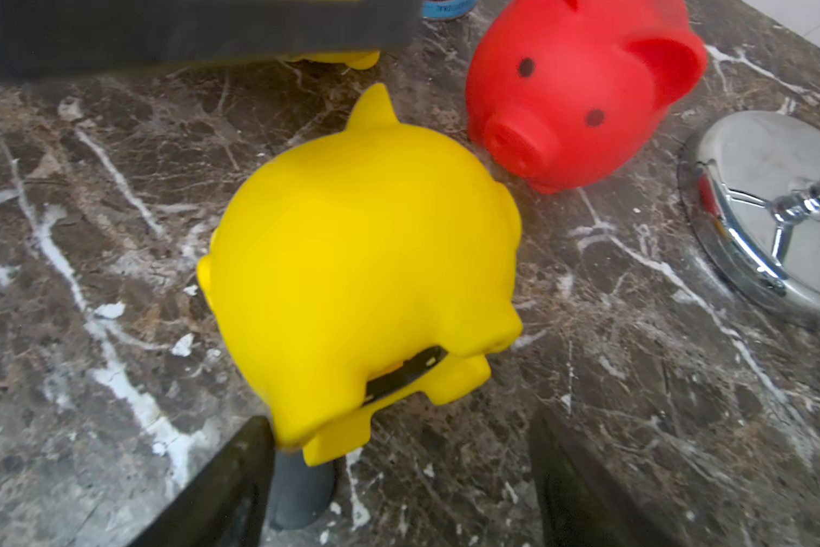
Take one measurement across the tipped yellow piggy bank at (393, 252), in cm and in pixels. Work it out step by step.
Real size: about 10.3 cm
Edges: (224, 340), (509, 193)
Size in the image = sqrt((509 - 224)^2 + (340 - 193)^2) = 321 px
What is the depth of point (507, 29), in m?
0.170
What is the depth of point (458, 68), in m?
0.266
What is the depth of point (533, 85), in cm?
16.3
